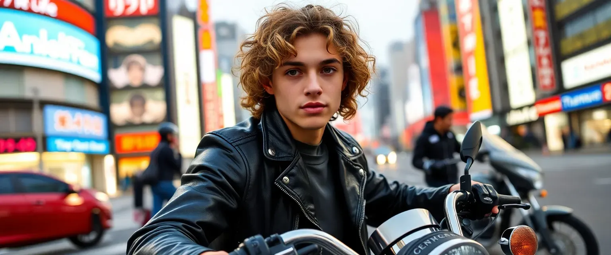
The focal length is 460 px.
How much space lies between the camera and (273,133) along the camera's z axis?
1693 millimetres

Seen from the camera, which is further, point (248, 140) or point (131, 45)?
point (131, 45)

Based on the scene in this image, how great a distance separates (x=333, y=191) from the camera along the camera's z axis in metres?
1.79

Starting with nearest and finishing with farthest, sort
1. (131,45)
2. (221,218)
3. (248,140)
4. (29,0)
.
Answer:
(221,218)
(248,140)
(29,0)
(131,45)

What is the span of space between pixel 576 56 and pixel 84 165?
30.8 meters

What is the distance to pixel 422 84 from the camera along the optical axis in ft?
242

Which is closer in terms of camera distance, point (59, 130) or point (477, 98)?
point (59, 130)

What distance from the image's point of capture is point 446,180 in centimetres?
524

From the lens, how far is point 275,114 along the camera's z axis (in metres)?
1.77

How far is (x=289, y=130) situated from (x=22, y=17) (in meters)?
23.7

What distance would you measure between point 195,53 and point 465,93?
2939 cm

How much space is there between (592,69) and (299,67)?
3126 centimetres

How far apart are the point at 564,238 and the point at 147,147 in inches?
1396

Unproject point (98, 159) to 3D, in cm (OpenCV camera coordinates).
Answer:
(-1293, 200, 2855)

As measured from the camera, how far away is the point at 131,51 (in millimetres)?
36875

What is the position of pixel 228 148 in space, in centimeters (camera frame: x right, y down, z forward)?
(-26, 7, 153)

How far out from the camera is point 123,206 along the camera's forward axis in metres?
15.9

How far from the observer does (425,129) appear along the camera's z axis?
18.7 feet

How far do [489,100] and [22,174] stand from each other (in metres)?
40.7

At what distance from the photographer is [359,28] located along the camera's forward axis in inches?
82.1

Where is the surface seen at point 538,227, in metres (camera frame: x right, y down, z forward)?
(2.03, 0.87, 3.99)

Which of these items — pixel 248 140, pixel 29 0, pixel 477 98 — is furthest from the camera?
pixel 477 98

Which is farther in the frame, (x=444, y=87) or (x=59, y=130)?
(x=444, y=87)
